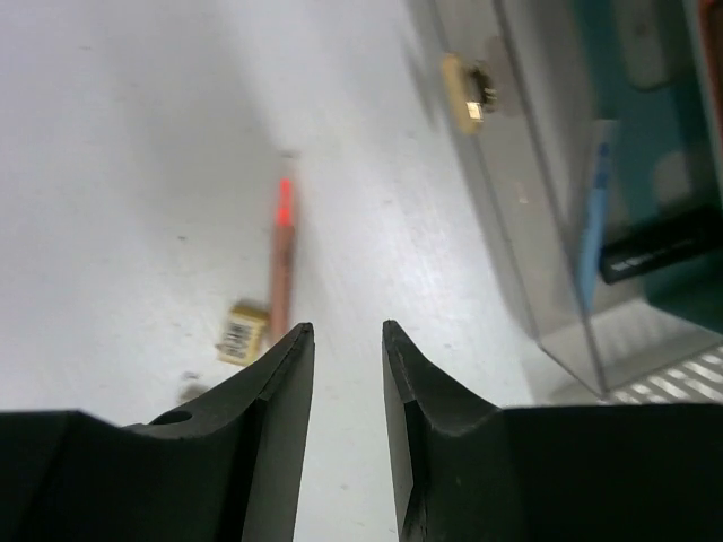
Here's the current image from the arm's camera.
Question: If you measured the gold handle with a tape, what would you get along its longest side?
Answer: Along its longest axis, the gold handle measures 1.2 inches.

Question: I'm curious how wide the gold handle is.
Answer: Edge to edge, the gold handle spans 0.9 inches.

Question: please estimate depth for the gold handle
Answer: Along the camera's viewing axis, the gold handle is 8.3 inches out.

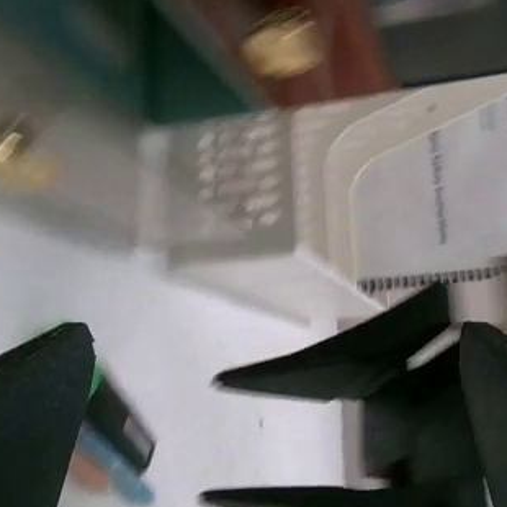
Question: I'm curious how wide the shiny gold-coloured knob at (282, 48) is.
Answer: Edge to edge, the shiny gold-coloured knob at (282, 48) spans 1.5 inches.

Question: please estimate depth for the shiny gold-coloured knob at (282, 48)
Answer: Along the camera's viewing axis, the shiny gold-coloured knob at (282, 48) is 11.3 inches out.

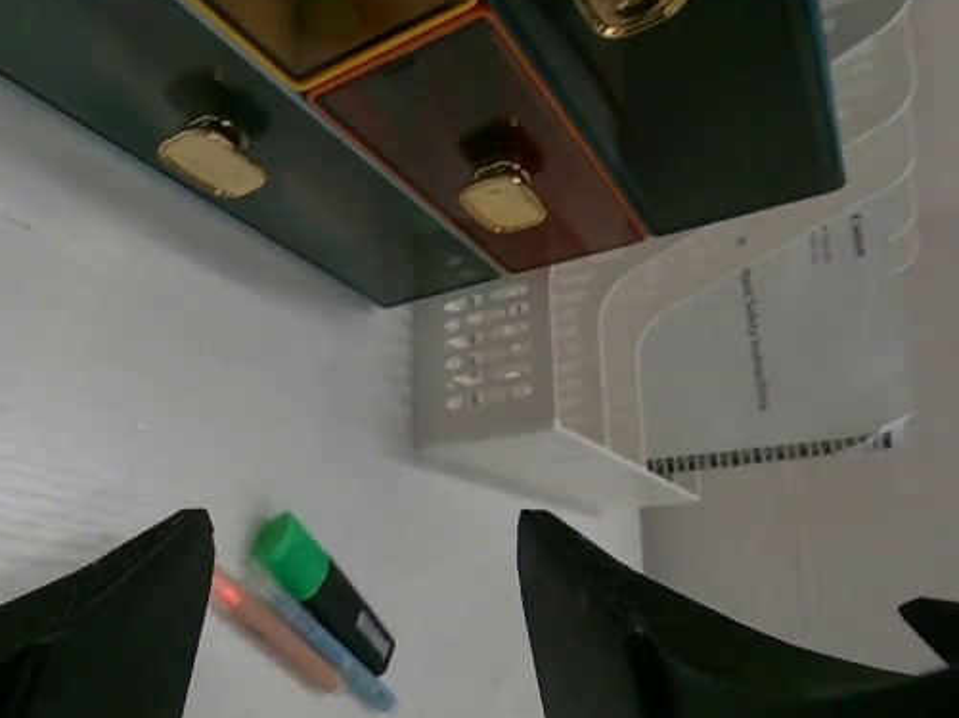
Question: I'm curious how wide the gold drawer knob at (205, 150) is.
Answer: Edge to edge, the gold drawer knob at (205, 150) spans 1.4 inches.

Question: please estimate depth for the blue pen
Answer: Along the camera's viewing axis, the blue pen is 14.6 inches out.

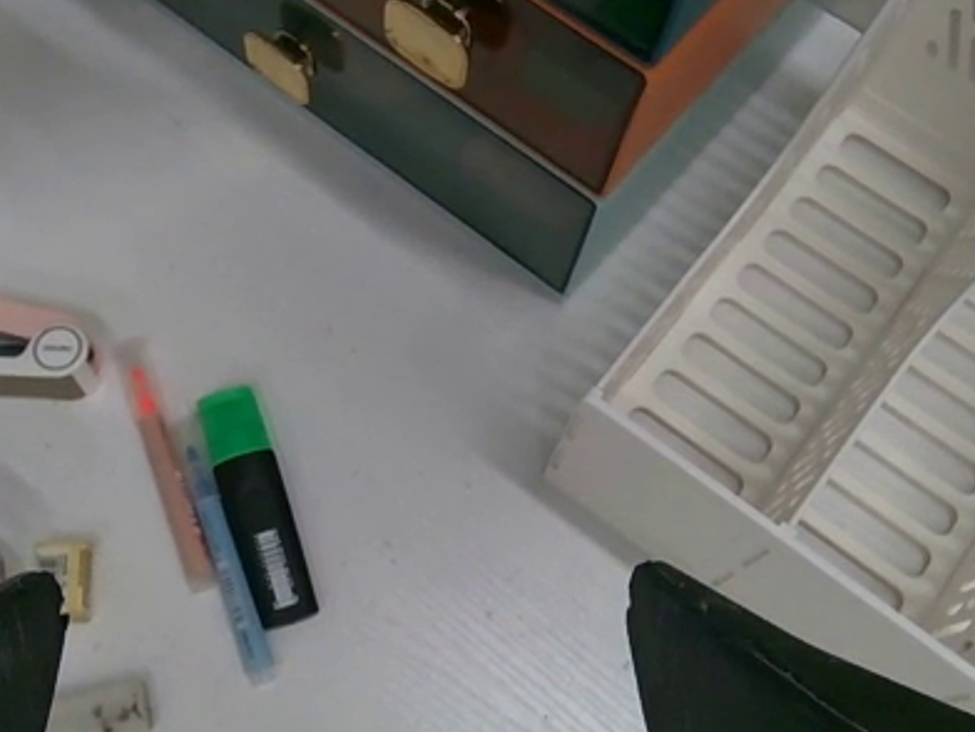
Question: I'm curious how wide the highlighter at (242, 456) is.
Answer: Edge to edge, the highlighter at (242, 456) spans 1.0 inches.

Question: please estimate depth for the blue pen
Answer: Along the camera's viewing axis, the blue pen is 16.4 inches out.

